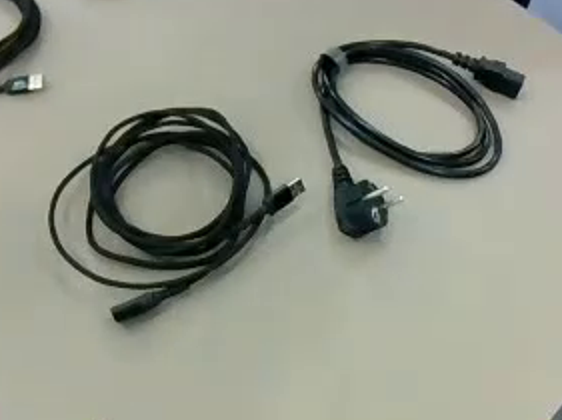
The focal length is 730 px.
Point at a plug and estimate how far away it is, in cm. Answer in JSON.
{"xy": [363, 203], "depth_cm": 50.8}
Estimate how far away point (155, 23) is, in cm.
63.1
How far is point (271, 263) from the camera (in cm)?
51.3
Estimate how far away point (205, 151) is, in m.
0.548
